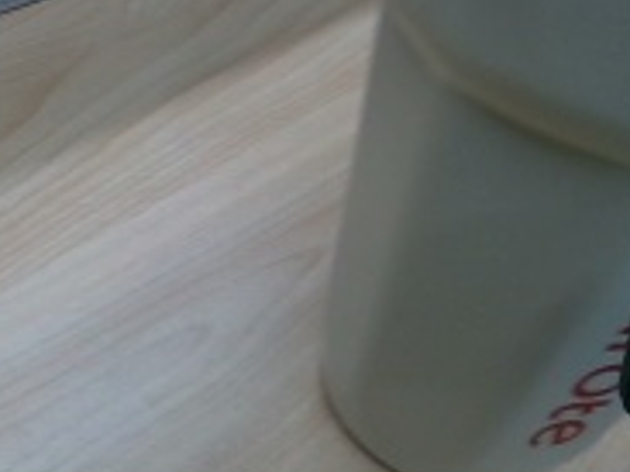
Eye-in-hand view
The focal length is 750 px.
The real-world distance between the spot at (628, 428) and the spot at (373, 160) is approximately 4.5 inches.
The depth of the spot at (98, 67) is 11.3 inches.
In this photo, of the spot at (135, 401) and the spot at (318, 218), the more distant one is the spot at (318, 218).
The spot at (29, 118) is farther from the camera than the spot at (373, 160) by 4.5 inches.
A string stretched from the spot at (135, 401) to the spot at (318, 218) would measure 3.6 inches.
Of the spot at (628, 428) and the spot at (593, 187), the one in front from the camera's view is the spot at (593, 187).
